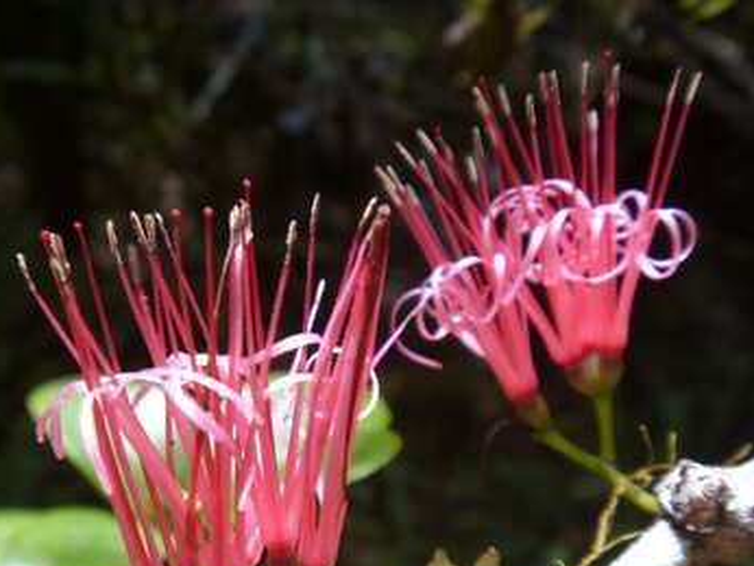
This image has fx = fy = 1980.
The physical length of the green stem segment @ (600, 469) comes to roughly 0.013 m.
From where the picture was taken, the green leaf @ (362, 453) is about 0.215 m away.
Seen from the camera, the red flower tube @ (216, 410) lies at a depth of 0.158 m.
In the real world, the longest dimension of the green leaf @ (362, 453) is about 0.040 m.
